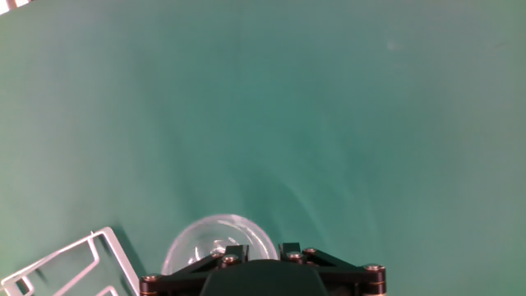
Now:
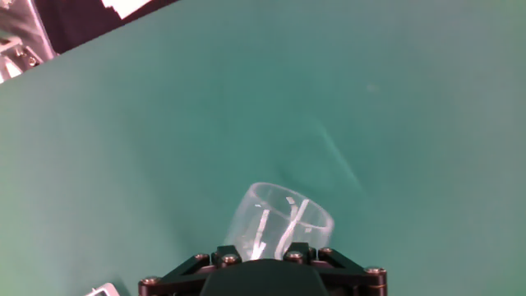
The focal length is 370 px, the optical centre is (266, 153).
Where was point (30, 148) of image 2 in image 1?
[34, 83]
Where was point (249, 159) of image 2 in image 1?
[260, 112]
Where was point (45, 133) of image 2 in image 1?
[50, 69]
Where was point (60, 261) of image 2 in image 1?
[59, 202]
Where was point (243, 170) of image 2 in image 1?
[253, 123]
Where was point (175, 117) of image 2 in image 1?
[187, 62]
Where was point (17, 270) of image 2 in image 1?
[14, 208]
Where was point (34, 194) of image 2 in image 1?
[36, 131]
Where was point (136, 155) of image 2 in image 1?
[144, 99]
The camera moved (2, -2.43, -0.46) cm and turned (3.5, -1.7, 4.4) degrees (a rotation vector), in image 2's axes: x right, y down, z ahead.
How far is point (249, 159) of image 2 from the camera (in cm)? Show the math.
In image 1: (260, 112)
Lens distortion: small
With the camera's turn undone = (260, 112) rotated by (-3.5, 1.7, -4.4) degrees = (269, 135)
Shift in y = 135 - 159 = -24 px
Pixels from centre = 135 - 153 = -18 px
Depth = (focal length × move down - pixels from centre × move ahead) / shift = (370 × (-2.43) - (-18) × (-0.46)) / (-24) = (-899.1 - 8.28) / (-24) = -907.38 / (-24) = 37.8 cm
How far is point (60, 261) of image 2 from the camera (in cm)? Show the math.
In image 1: (59, 202)
Lens distortion: small
With the camera's turn undone = (59, 202) rotated by (-3.5, 1.7, -4.4) degrees = (76, 240)
Shift in y = 240 - 261 = -21 px
Pixels from centre = 240 - 153 = 87 px
Depth = (focal length × move down - pixels from centre × move ahead) / shift = (370 × (-2.43) - 87 × (-0.46)) / (-21) = (-899.1 - (-40.02)) / (-21) = -859.08 / (-21) = 40.9 cm
